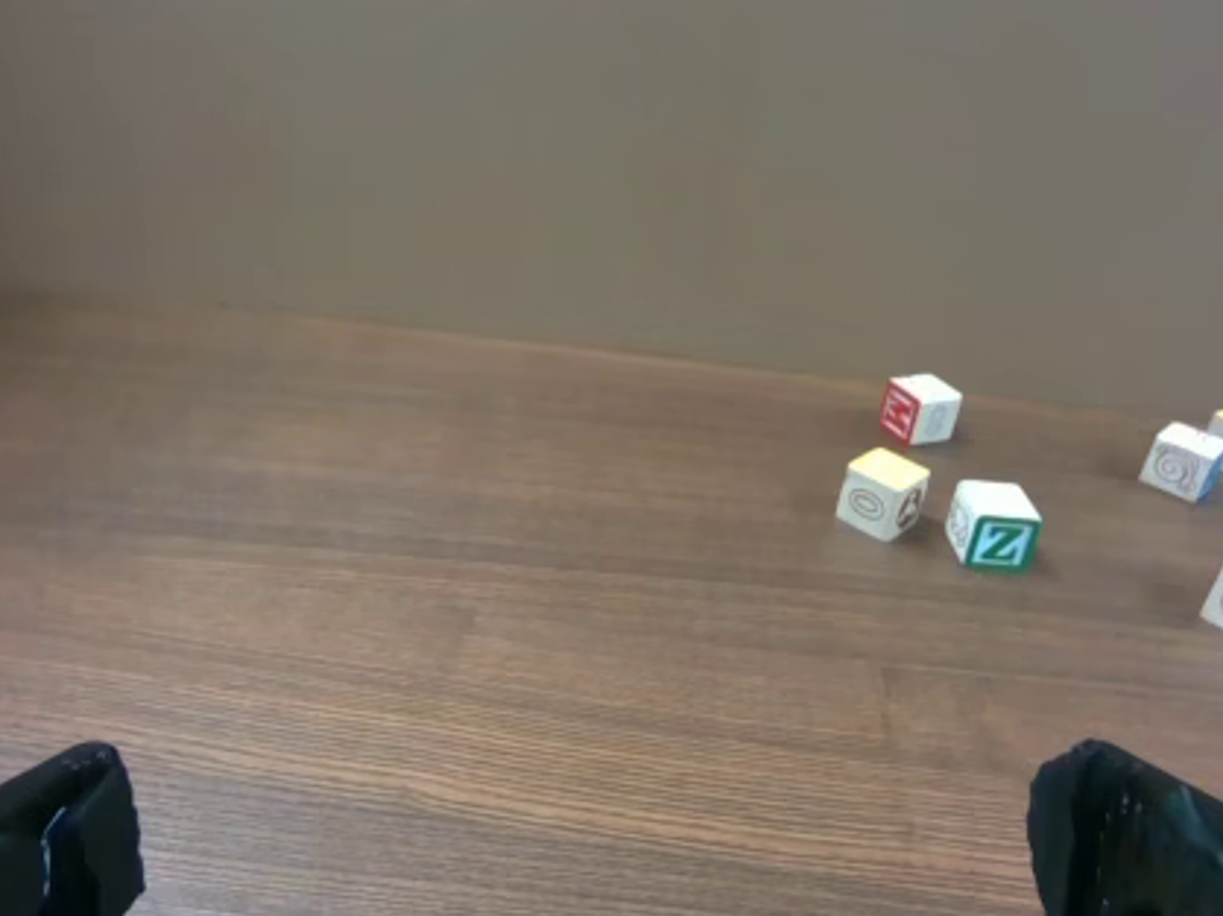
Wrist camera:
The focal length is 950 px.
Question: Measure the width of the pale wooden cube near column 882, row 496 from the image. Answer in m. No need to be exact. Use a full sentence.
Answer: From the image, the width of the pale wooden cube near column 882, row 496 is estimated at 0.04 meters.

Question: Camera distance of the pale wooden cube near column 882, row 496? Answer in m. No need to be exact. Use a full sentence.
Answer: From where the picture was taken, the pale wooden cube near column 882, row 496 is about 0.45 meters away.

